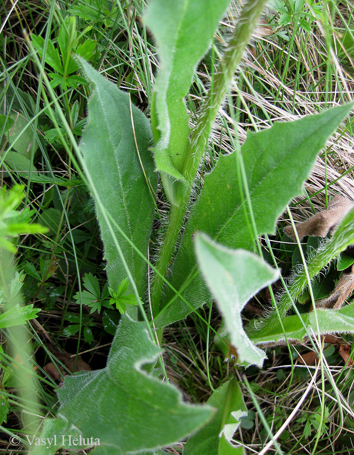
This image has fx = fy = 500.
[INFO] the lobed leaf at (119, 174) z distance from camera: 27.3 centimeters
